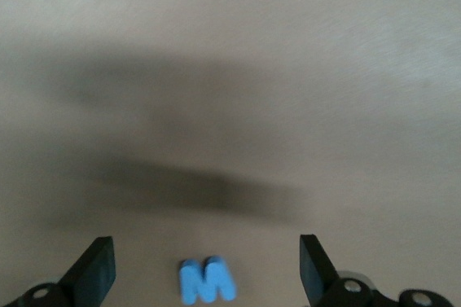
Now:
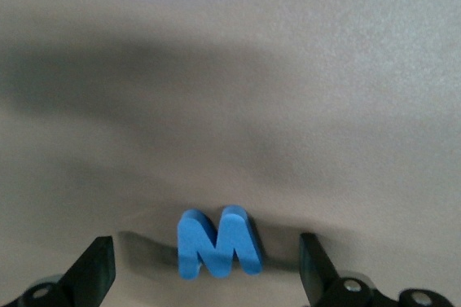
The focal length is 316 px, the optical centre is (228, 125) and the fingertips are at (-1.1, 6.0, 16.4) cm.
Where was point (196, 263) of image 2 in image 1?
[193, 294]
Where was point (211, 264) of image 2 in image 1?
[203, 294]
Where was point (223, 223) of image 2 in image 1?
[210, 268]
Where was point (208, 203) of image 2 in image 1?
[199, 255]
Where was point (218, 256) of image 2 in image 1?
[208, 289]
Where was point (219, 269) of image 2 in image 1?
[208, 297]
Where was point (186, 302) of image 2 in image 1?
out of view
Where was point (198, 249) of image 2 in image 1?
[194, 285]
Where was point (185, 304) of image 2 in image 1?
out of view
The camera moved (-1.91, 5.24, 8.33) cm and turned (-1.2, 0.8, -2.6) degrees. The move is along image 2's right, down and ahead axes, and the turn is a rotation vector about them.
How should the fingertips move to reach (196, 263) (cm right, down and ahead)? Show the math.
Same point in image 1: (193, 294)
Lens distortion: small, but the point shifts too little to triangulate reliably
Depth by eye ≈ 14.6 cm
Right of the camera = (x - centre x) × depth / focal length = (196 - 228) × 14.6 / 316 = -1.5 cm
Down from the camera = (y - centre y) × depth / focal length = (263 - 125) × 14.6 / 316 = 6.4 cm
From the fingertips = (right, down, depth) - fingertips = (-1.5, 6.4, 14.6) - (-1.1, 6.0, 16.4) = (-0.4, 0.4, -1.8) cm
Between the fingers? yes
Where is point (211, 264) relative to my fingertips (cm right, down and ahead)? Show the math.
Same point in image 1: (203, 294)
Lens distortion: small
With the camera's turn undone = (203, 294) rotated by (1.2, -0.8, 2.6) degrees = (191, 284)
Disparity in x = 191 - 211 = -20 px
Pixels from centre = 191 - 228 = -37 px
Depth = (focal length × move right - pixels from centre × move ahead) / disparity = (316 × (-1.91) - (-37) × 8.33) / (-20) = (-603.56 - (-308.21)) / (-20) = -295.35 / (-20) = 14.8 cm
Right of the camera = (x - centre x) × depth / focal length = (211 - 228) × 14.8 / 316 = -0.8 cm
Down from the camera = (y - centre y) × depth / focal length = (264 - 125) × 14.8 / 316 = 6.5 cm
From the fingertips = (right, down, depth) - fingertips = (-0.8, 6.5, 14.8) - (-1.1, 6.0, 16.4) = (0.3, 0.5, -1.6) cm
Between the fingers? yes
